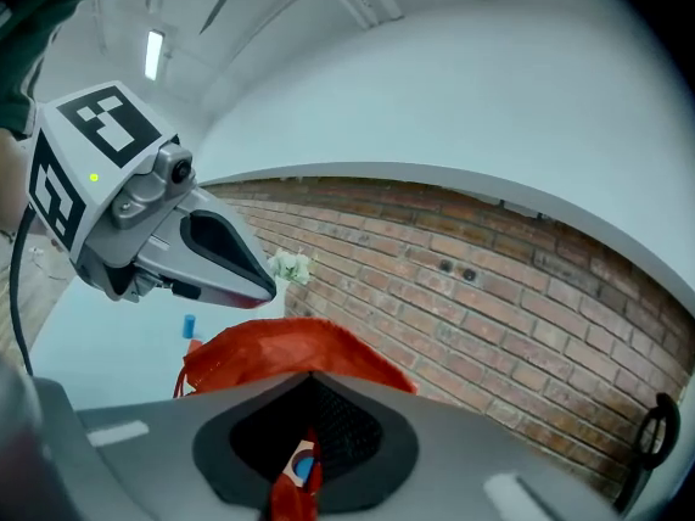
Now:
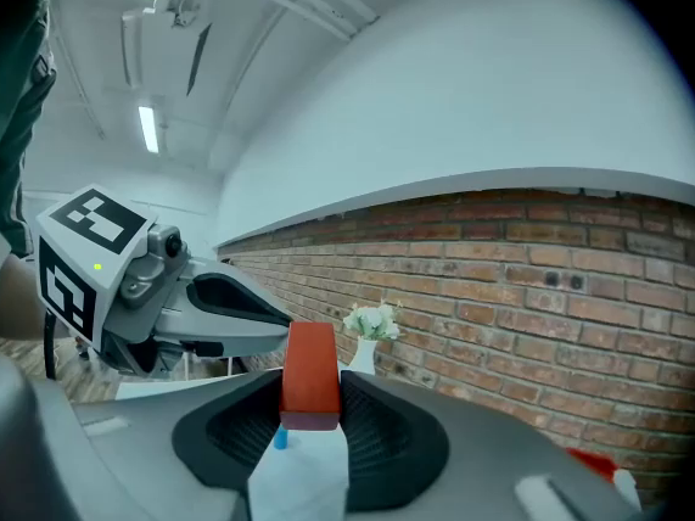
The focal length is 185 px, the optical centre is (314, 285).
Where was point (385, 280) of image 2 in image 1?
[314, 240]
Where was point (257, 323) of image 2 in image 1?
moved
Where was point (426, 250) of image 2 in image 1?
[351, 221]
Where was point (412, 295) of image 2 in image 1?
[330, 255]
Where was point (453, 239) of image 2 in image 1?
[373, 216]
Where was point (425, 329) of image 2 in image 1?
[333, 284]
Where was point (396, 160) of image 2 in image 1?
[346, 141]
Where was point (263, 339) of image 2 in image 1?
moved
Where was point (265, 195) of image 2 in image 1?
[243, 146]
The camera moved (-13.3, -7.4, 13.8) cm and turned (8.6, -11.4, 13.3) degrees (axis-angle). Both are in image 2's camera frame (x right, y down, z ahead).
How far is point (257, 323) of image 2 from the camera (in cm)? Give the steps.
Same point in image 1: it moved, so can't triangulate
Estimated depth ≈ 13.3 cm
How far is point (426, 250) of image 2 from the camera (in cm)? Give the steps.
Same point in image 1: (351, 221)
Lens distortion: too large to triangulate
Estimated depth ≈ 53.9 cm
